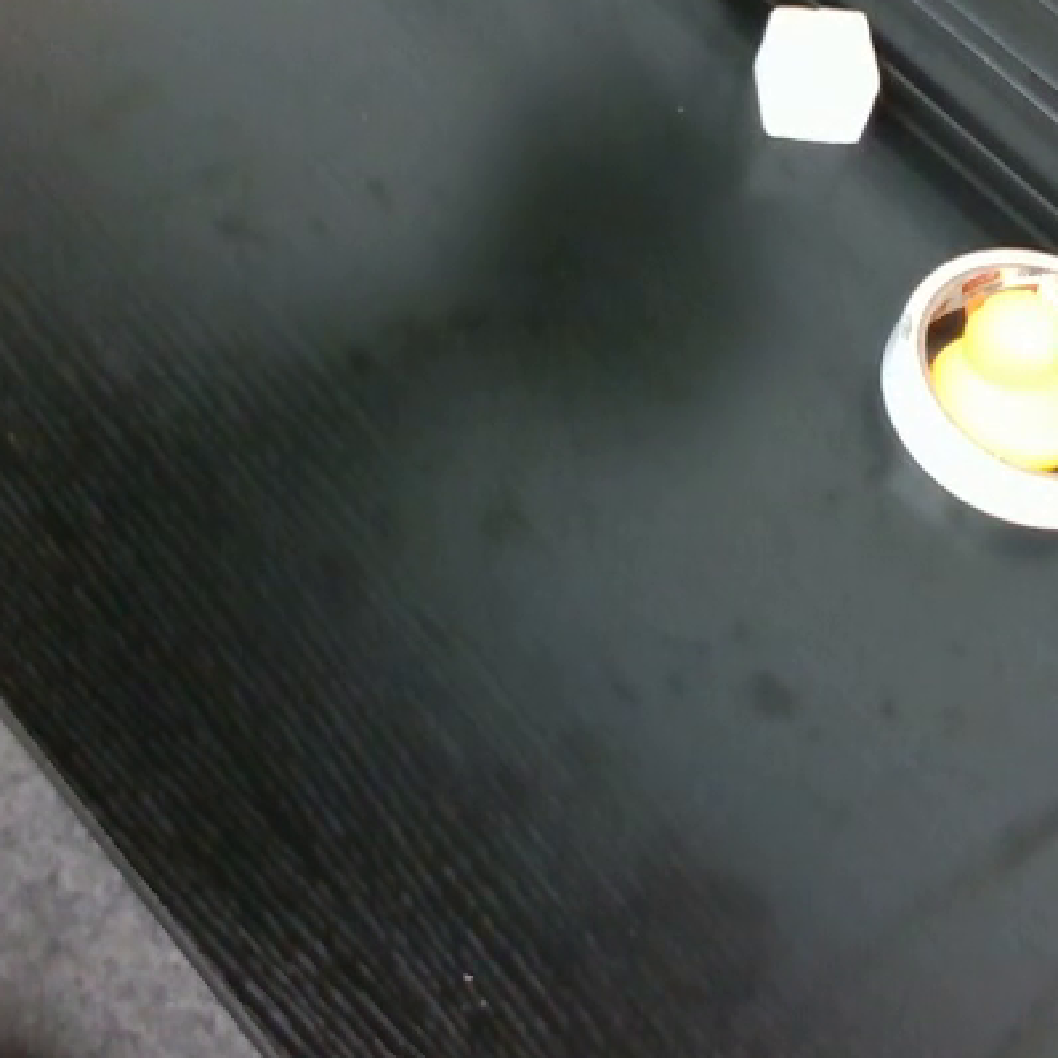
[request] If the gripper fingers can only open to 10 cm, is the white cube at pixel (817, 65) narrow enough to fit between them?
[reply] Yes.
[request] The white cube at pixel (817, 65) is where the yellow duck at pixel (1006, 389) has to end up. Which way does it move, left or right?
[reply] Left.
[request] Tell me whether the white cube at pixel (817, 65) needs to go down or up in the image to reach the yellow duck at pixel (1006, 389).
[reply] Down.
